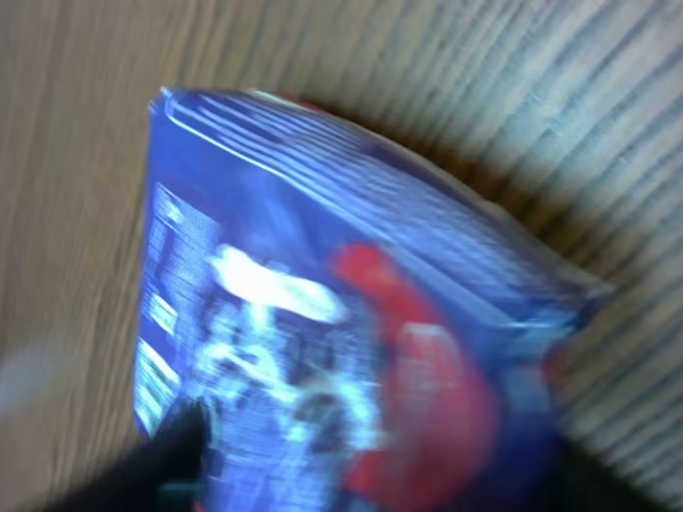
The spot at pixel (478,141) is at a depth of 5.2 inches.
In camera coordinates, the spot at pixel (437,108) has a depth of 5.4 inches.
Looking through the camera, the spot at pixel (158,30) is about 7.7 inches away.
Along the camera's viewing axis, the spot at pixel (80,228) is 10.3 inches out.
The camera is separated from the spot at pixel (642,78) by 4.2 inches.
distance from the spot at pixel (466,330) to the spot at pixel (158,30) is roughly 7.5 inches
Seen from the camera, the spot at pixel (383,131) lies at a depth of 5.8 inches.
